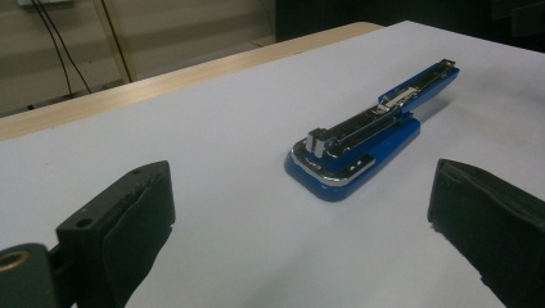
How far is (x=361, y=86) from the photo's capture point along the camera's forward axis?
333 mm

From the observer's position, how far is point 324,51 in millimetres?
414

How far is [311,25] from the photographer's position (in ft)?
4.164

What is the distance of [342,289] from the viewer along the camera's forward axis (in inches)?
6.03

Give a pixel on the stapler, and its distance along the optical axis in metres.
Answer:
(369, 132), 0.222 metres

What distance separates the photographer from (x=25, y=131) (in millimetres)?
299

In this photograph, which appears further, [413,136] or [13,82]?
[13,82]

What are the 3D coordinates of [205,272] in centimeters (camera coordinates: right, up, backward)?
(-3.9, -6.8, -16.0)

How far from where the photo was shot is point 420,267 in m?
0.163

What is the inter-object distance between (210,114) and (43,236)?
0.165 metres

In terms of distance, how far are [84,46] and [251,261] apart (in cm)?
131.1

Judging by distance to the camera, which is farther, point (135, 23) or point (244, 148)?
point (135, 23)

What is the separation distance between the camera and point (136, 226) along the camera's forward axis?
7.1 centimetres

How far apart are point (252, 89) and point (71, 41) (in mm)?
1134

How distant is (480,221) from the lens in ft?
0.240

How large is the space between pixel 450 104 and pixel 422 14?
2.461 feet

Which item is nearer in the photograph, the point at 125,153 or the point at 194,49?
the point at 125,153

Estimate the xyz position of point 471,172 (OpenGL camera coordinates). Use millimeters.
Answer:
(57, -5, -80)
